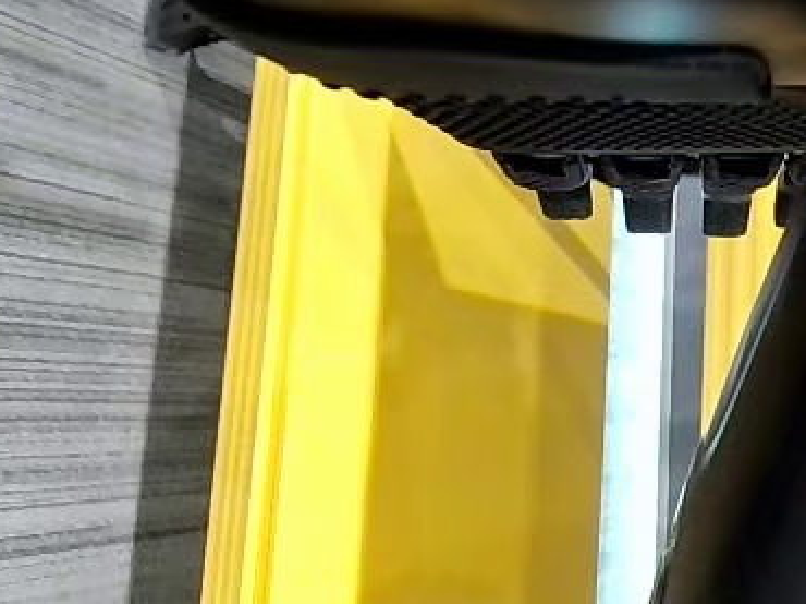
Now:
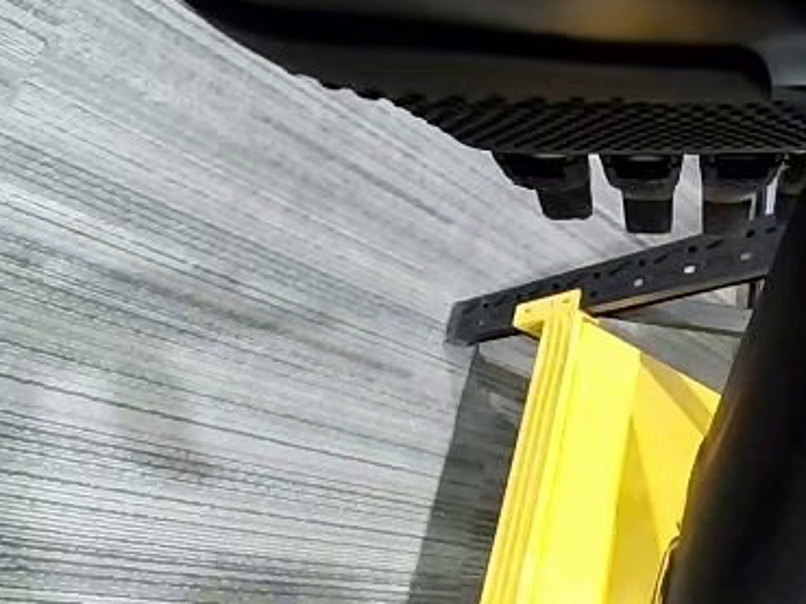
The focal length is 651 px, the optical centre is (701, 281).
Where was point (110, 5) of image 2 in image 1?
out of view
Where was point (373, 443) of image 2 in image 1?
[71, 169]
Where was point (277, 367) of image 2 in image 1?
out of view
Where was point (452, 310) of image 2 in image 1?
[154, 14]
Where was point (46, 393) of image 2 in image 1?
out of view
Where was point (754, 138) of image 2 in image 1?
on the gripper
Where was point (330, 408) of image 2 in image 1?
out of view
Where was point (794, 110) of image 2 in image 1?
on the gripper
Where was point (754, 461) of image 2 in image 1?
on the gripper
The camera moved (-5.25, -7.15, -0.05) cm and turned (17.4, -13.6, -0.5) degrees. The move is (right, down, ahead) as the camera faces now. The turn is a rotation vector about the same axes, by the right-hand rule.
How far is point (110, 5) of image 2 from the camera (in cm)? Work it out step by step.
In image 1: out of view, so can't triangulate
Estimated depth ≈ 50.9 cm
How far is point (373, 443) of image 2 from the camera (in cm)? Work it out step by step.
In image 1: (71, 169)
Lens distortion: small
With the camera's turn undone = (71, 169) rotated by (-17.4, 13.6, 0.5) degrees = (321, 367)
Shift in y = 367 − 443 = -76 px
Pixels from centre = 367 − 281 = 86 px
Depth = (focal length × move down − pixels from centre × move ahead) / shift = (651 × (-7.15) − 86 × (-0.05)) / (-76) = (-4654.65 − (-4.3)) / (-76) = -4650.35 / (-76) = 61.2 cm
